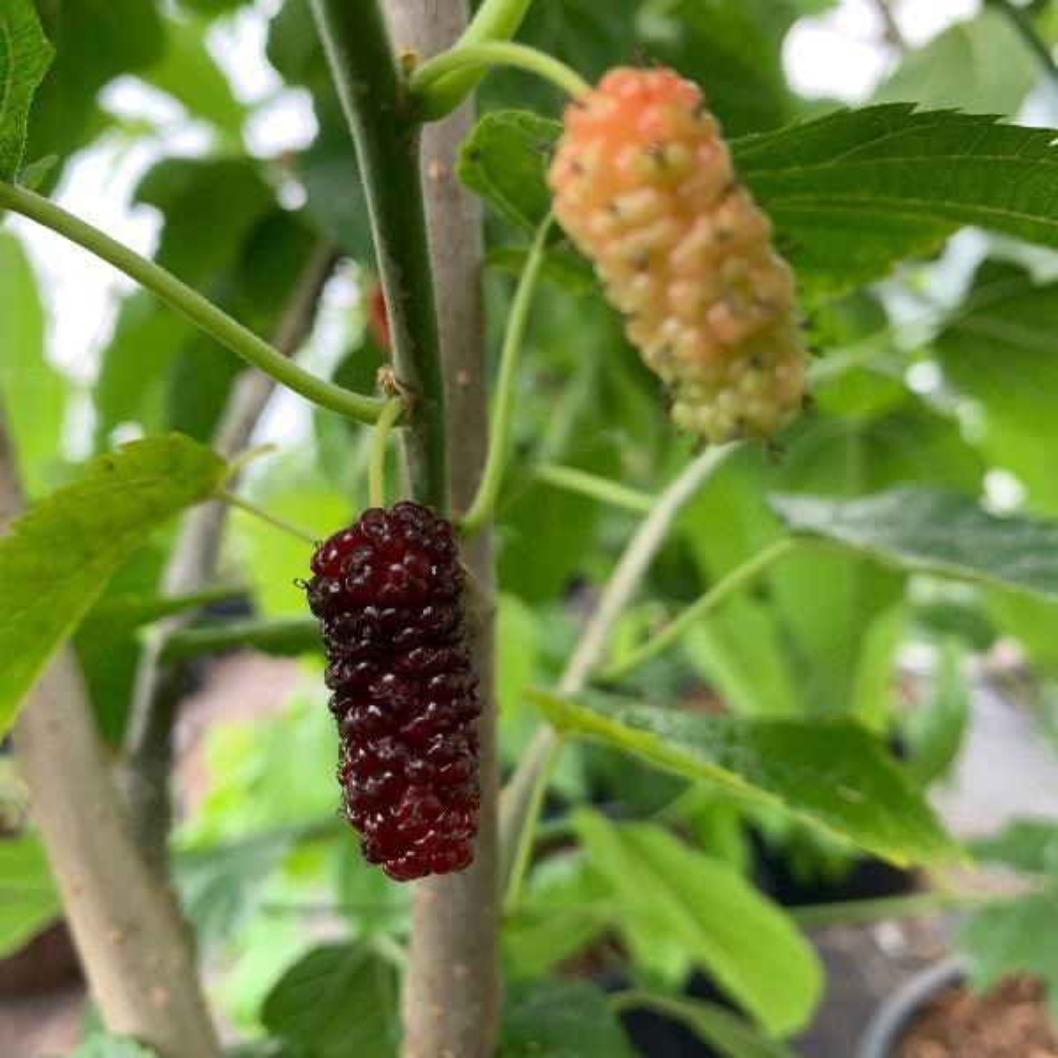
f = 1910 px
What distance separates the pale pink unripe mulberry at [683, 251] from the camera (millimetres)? About 150 mm.
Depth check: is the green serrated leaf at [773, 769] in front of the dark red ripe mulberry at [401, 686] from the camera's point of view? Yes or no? No
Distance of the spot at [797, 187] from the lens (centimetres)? That's 18.8 cm.
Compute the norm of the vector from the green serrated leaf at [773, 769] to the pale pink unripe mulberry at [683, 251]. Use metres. Looks like 0.073 m.
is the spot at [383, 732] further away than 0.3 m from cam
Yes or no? No
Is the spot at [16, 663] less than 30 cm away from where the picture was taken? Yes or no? Yes
